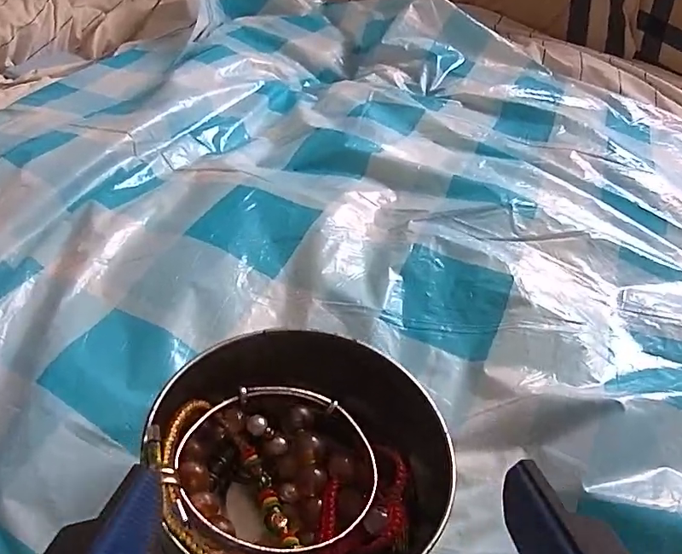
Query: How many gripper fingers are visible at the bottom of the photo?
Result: Two
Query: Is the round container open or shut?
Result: The round container is open.
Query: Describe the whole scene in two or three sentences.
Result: A round, dark-walled container holding beaded jewellery and cords sits between two gripper fingers. Beneath and beyond it is a shiny, crinkled plastic sheet with a teal and white check pattern. Striped fabric can be seen along the far edge.
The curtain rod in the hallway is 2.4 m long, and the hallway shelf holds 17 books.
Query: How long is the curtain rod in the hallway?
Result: 2.4 m
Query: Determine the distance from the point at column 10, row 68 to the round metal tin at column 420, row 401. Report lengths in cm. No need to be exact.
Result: 64 centimeters
